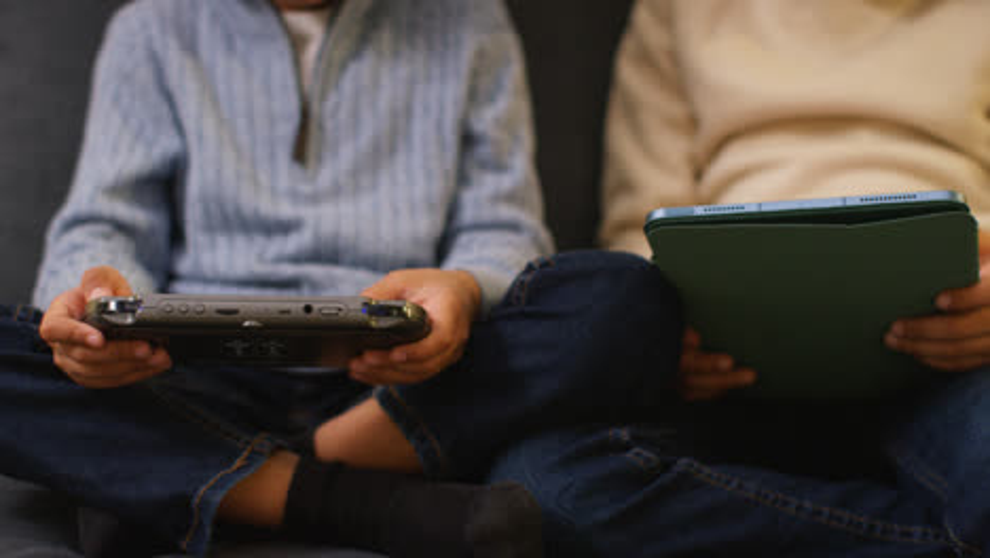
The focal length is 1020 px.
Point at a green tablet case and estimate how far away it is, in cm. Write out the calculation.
Position in the image: (817, 292)
Edge pixels: (682, 296), (974, 280)
Span in pixels = √((974 - 682)² + (296 - 280)²) = 292 px
Physical span ≈ 17.8 cm
Depth = focal length · physical span / span in pixels = 1020 · 17.8 / 292 = 62.2 cm
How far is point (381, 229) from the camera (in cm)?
81.4
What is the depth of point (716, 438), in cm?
72.1
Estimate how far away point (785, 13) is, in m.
0.873
